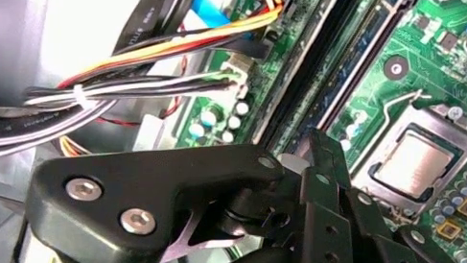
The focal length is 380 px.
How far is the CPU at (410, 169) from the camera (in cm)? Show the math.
Actual size ≈ 3.2 cm
Edge pixels: (396, 188), (432, 142)
Apparent size = sqrt((432 - 396)^2 + (188 - 142)^2) = 58 px
Distance from the camera = focal length * actual size / apparent size = 380 * 3.2 / 58 = 21.0 cm
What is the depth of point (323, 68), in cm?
18.2
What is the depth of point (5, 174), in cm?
17.3
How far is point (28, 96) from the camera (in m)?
0.141
